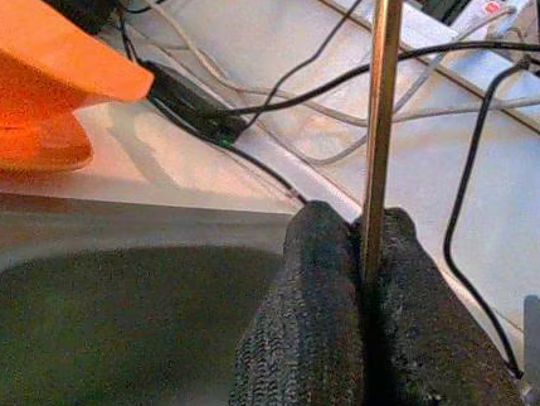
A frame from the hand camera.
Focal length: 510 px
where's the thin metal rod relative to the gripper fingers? It's between the two fingers, sticking out past their tips.
Distance from the point @ (385, 61) to the point at (241, 126)? A rough figure will do. 52 cm
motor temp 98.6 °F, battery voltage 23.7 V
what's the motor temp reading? 98.6 °F
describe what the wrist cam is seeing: Two dark textured gripper fingers hold a thin brass-coloured rod over a pale surface with tangled cables, beside a dark grey basin-like recess and an orange object.
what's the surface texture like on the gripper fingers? They have a ribbed, knitted-looking texture.
What's nearer the camera in this picture, the point at (436, 92) or the point at (241, 126)? The point at (436, 92)
So which is further, the point at (8, 117) or the point @ (385, 61)? The point at (8, 117)
